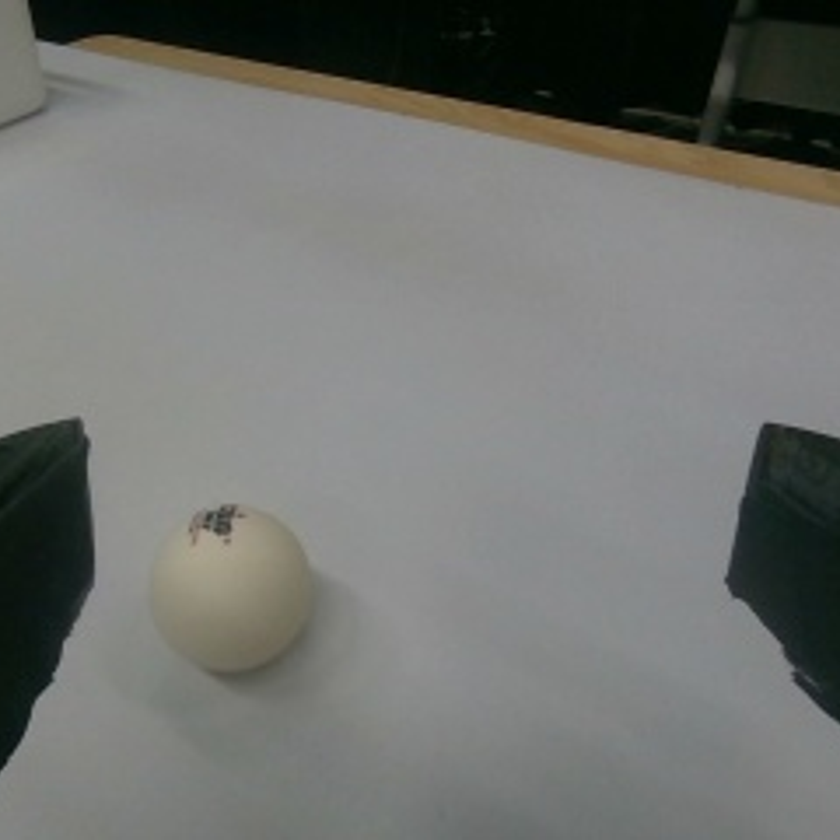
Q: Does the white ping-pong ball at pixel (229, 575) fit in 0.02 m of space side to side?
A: nope
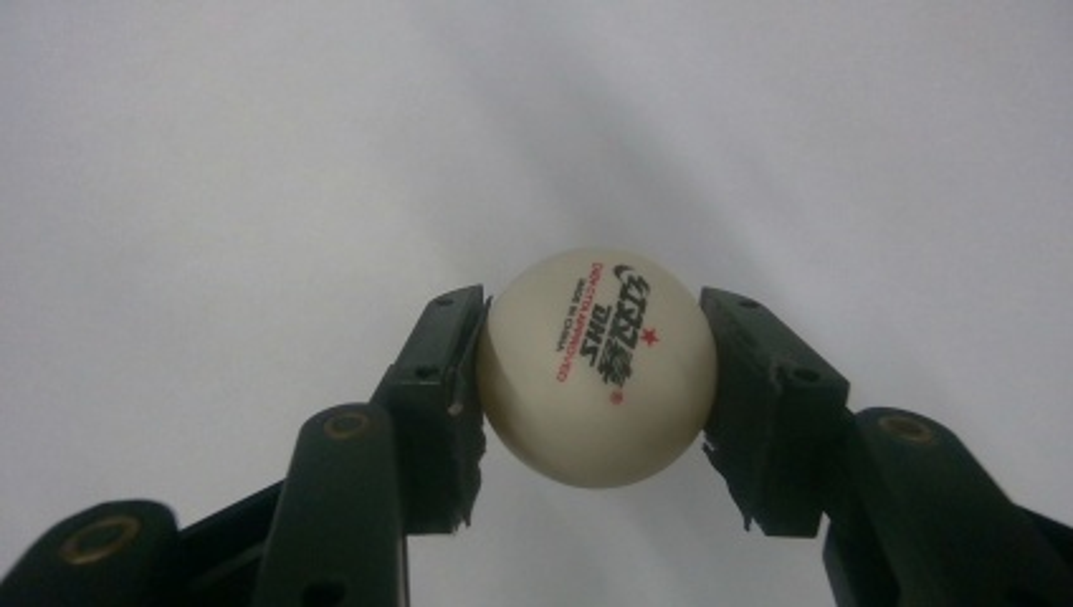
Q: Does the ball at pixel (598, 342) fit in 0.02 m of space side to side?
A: nope
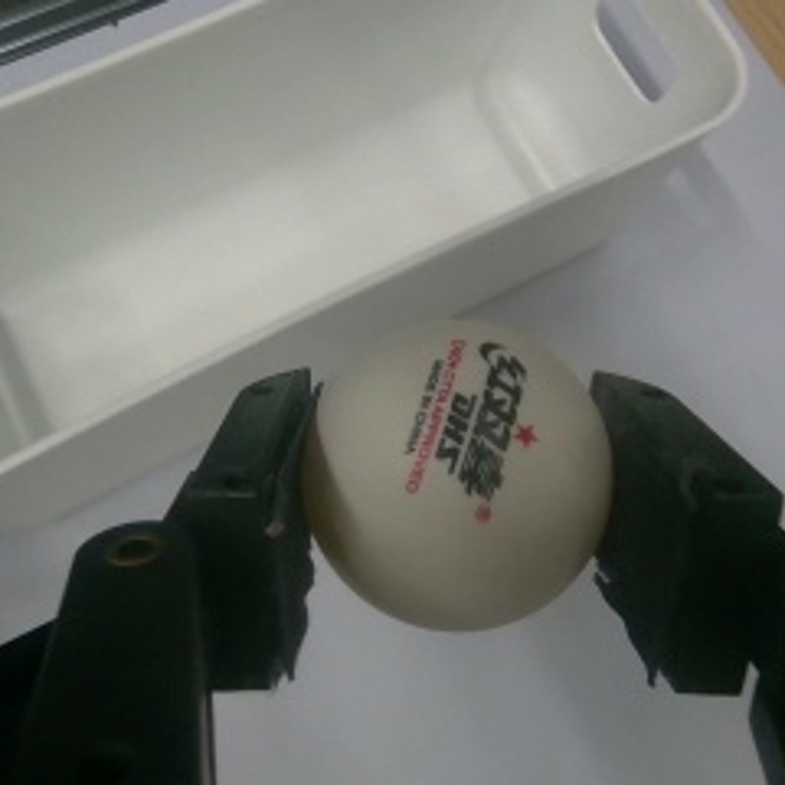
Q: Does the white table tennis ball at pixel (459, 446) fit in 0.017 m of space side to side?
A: nope
